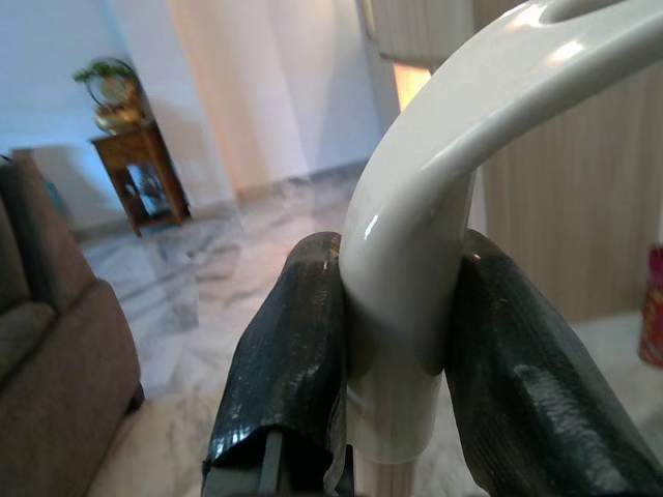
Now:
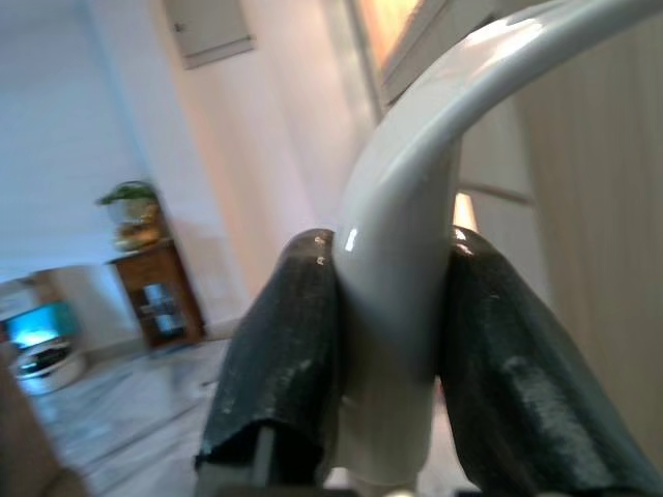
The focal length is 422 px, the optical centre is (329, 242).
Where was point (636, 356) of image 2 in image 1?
[539, 199]
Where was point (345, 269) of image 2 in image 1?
moved
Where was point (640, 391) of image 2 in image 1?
[539, 227]
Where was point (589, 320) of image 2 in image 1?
[508, 167]
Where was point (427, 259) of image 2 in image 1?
on the gripper
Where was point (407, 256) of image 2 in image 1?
moved
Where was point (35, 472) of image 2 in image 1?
[67, 276]
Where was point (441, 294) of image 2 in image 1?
on the gripper
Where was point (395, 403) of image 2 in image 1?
on the gripper
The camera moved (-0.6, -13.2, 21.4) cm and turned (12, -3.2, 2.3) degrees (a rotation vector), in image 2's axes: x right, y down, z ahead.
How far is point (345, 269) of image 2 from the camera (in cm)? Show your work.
In image 1: it moved, so can't triangulate
Depth: about 7.0 cm
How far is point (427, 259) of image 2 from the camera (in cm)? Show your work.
In image 1: it moves with the camera, so can't triangulate
Depth: about 6.7 cm
